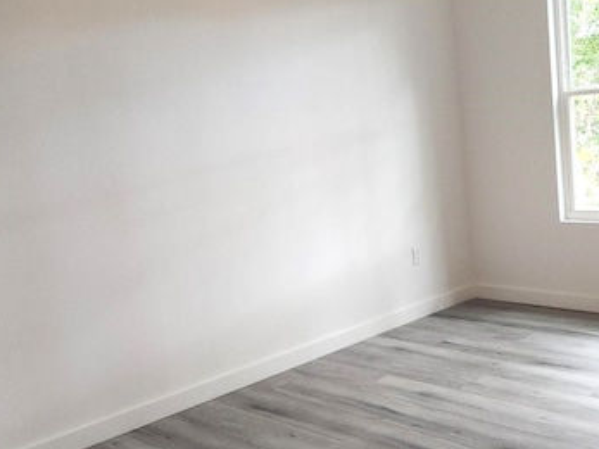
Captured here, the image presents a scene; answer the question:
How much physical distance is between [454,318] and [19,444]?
8.28 ft

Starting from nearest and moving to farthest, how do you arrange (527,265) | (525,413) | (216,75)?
(525,413), (216,75), (527,265)

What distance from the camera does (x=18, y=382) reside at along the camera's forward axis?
3301mm

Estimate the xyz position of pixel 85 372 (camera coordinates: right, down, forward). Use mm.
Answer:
(-884, 617, 3491)

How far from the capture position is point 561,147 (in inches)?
183

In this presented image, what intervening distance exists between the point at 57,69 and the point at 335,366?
6.31ft

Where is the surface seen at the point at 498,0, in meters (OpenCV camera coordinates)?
(1.18, -1.34, 4.76)

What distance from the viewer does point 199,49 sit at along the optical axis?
12.5 feet

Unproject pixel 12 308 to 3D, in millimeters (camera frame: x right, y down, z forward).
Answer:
(-1097, 326, 3273)

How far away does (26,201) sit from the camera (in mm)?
3299

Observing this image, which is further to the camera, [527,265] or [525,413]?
[527,265]

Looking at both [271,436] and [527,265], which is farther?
[527,265]

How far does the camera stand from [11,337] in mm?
3274

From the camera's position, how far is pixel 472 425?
3170 mm

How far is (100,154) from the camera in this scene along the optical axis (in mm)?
3511

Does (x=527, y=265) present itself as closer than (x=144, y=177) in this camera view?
No

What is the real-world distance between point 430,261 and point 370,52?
1.33 m

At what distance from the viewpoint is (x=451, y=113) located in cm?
504

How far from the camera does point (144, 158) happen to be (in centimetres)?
365

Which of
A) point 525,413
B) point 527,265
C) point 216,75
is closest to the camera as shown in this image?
point 525,413

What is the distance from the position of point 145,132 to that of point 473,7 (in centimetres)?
233

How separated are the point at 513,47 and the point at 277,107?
5.19ft

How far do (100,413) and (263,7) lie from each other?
2.04 m
